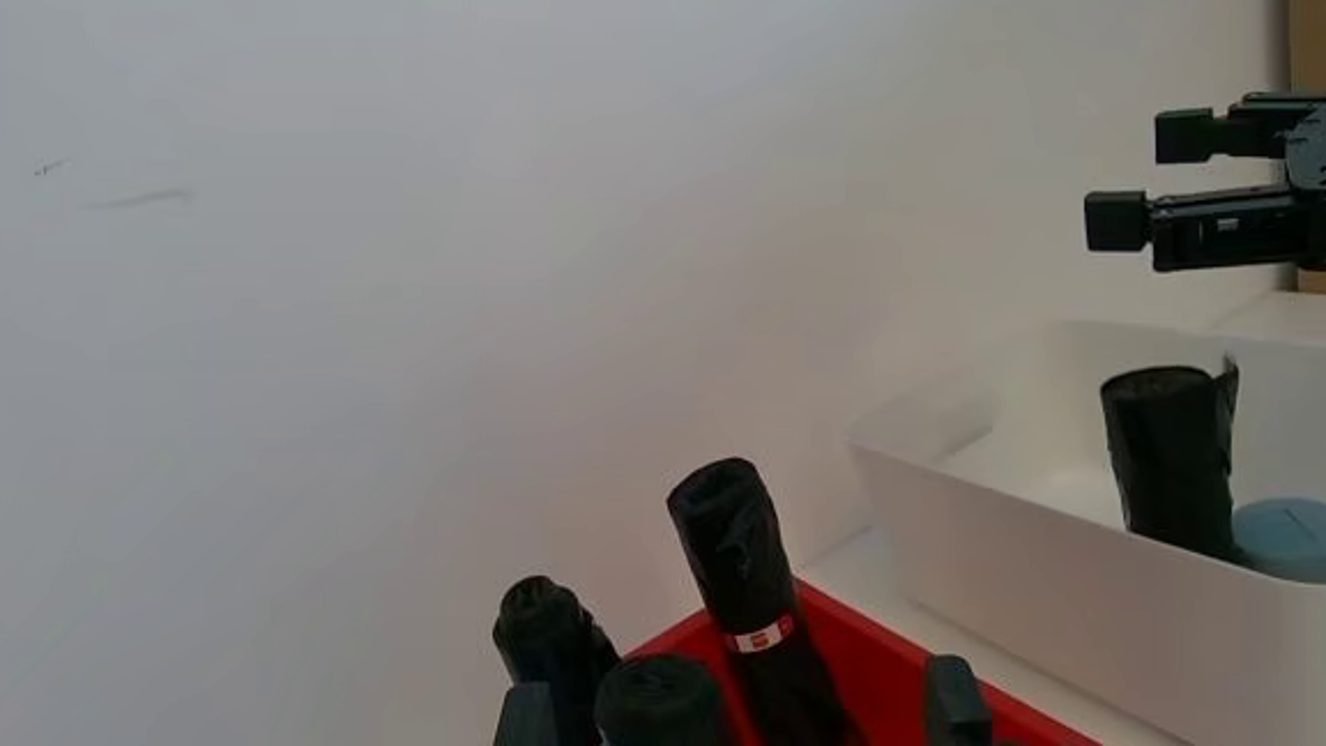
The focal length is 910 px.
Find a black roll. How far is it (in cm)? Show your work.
Pixel: (721, 507)
Opposite edges: (722, 630), (797, 601)
Size in the image = √((797 − 722)² + (630 − 601)²) = 80 px
True size ≈ 3.7 cm
Depth = focal length × true size ÷ size in the image = 910 × 3.7 ÷ 80 = 42.1 cm
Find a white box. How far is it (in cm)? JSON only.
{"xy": [1304, 680], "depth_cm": 32.7}
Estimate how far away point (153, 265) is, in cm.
41.7
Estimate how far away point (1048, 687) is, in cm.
45.5
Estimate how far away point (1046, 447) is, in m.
0.62
